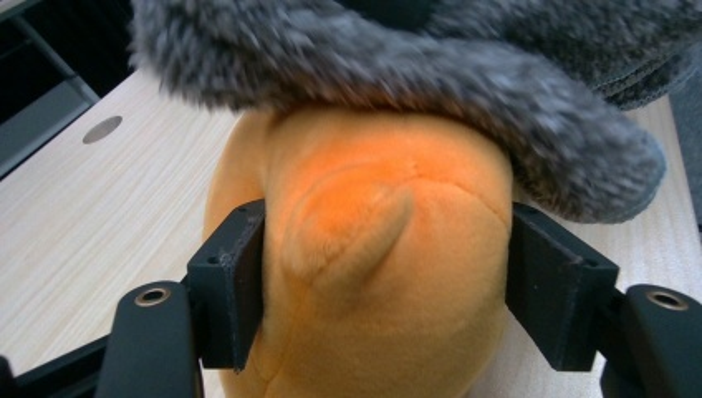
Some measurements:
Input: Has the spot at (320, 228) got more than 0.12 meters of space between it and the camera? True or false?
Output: False.
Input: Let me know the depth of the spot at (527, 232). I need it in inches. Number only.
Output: 3.2
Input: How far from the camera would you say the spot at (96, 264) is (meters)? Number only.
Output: 0.254
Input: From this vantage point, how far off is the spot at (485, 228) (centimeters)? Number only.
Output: 7.4
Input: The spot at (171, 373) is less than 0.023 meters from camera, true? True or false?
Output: False.
